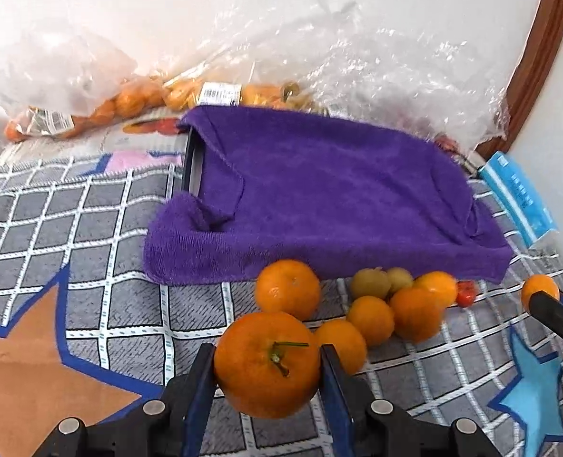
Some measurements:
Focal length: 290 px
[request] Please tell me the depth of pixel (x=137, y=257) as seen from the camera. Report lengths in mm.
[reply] roughly 182 millimeters
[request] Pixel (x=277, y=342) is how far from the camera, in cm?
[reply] roughly 9.1 centimeters
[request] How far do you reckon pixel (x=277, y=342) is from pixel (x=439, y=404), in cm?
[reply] roughly 15.2 centimeters
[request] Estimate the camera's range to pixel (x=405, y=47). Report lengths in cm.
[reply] roughly 30.6 centimeters
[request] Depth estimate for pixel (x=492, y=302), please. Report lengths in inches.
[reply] roughly 9.2 inches
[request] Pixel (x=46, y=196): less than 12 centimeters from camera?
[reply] no
